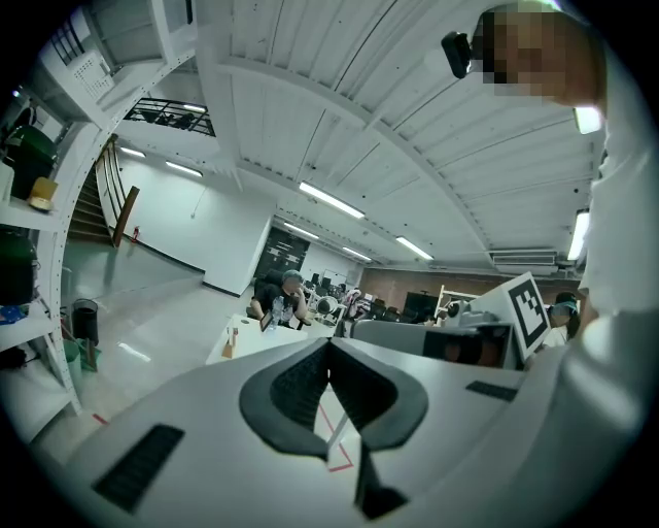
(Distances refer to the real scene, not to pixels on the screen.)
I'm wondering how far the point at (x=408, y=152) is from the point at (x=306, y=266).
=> 3.96 meters.
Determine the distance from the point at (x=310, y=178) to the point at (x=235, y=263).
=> 2.85 meters.
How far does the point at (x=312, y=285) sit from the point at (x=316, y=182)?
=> 3.05 meters.
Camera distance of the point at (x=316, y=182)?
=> 2.79 meters.
